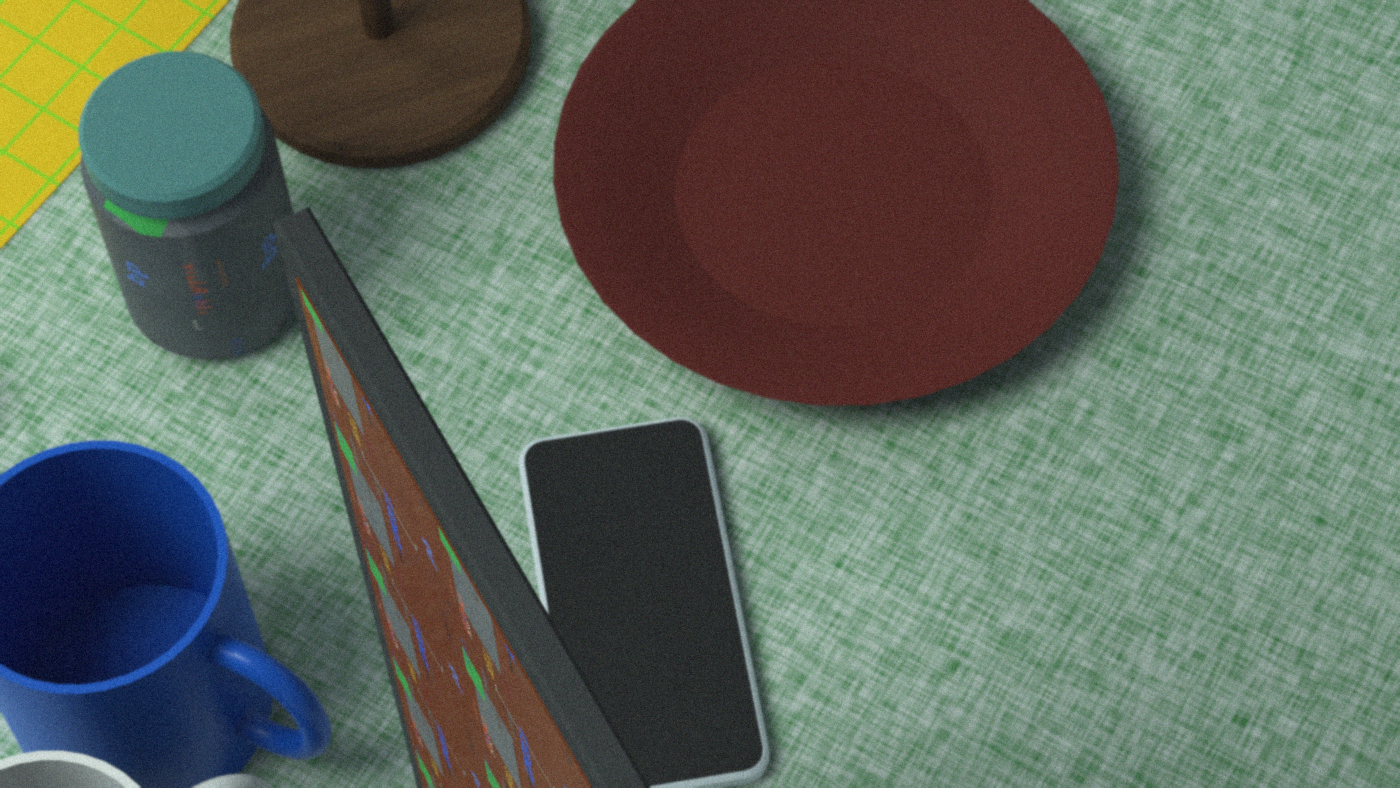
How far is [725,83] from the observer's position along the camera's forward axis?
3.748 feet

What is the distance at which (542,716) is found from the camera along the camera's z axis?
563 mm

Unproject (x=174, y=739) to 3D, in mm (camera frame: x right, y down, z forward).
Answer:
(-169, 111, 959)

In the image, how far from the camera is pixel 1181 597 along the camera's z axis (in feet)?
3.408

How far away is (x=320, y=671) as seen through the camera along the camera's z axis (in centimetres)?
102.9

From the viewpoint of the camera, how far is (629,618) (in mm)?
1029

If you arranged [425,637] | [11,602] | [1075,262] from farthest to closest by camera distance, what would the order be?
1. [1075,262]
2. [11,602]
3. [425,637]

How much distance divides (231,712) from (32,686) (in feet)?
0.274

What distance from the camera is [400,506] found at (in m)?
0.614

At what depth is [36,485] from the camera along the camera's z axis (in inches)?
37.90

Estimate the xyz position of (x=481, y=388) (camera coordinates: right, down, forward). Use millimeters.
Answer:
(-79, -2, 1084)

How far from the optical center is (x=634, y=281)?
108.5 centimetres

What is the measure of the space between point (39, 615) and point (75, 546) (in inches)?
1.26

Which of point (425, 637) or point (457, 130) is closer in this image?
point (425, 637)

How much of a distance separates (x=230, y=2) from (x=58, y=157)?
9.5cm

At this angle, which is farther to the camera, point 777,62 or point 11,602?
point 777,62

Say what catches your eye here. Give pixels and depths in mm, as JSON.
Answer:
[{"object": "mug", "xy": [123, 603], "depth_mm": 1039}, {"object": "plate", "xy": [836, 188], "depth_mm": 1120}]

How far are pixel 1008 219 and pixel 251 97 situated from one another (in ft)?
0.937
